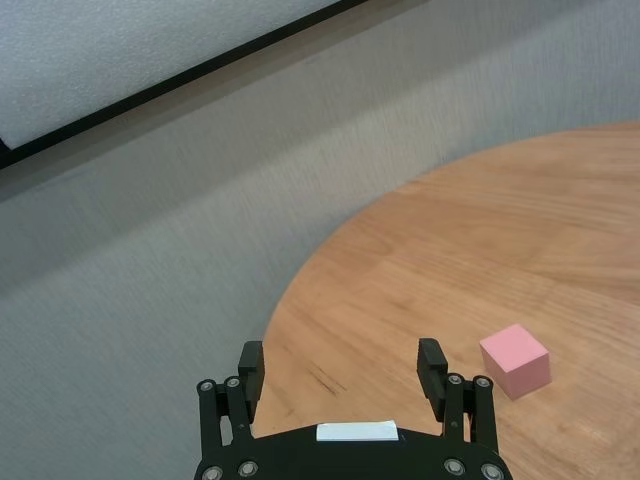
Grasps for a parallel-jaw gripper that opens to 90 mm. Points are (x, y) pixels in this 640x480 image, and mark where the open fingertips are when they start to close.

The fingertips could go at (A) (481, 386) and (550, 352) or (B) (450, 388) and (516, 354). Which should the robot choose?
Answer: A

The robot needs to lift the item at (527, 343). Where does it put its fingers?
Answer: [[472, 340], [533, 423]]

